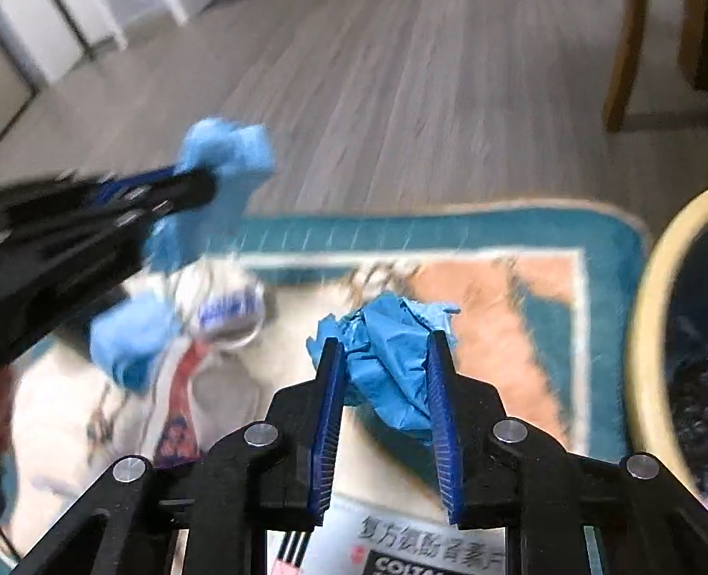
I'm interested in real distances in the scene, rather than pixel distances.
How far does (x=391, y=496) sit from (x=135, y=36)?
222.3 cm

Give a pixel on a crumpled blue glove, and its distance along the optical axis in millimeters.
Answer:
[394,363], 131 millimeters

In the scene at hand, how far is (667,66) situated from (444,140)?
1.603 feet

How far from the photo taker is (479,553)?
17.0 centimetres

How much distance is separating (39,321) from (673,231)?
29.2 centimetres

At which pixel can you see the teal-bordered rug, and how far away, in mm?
[537, 228], 263 mm

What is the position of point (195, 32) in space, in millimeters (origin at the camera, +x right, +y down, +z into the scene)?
(-632, -952, 1399)

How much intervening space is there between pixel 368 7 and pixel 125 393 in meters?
1.14

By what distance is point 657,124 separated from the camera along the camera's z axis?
21.56 inches

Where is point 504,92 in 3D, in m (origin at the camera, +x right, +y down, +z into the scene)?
(0.263, -0.342, 0.688)

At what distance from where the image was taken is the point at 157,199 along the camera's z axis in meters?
0.17

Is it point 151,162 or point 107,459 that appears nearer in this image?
point 107,459

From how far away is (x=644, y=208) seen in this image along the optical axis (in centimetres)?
49.3

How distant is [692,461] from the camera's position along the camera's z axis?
0.27 metres

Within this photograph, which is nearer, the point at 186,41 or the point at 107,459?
the point at 107,459

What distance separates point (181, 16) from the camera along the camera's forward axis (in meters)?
1.53

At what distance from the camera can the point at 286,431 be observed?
0.09 m

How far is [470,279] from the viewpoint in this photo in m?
0.26

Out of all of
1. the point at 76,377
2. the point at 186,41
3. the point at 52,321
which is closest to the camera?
the point at 52,321
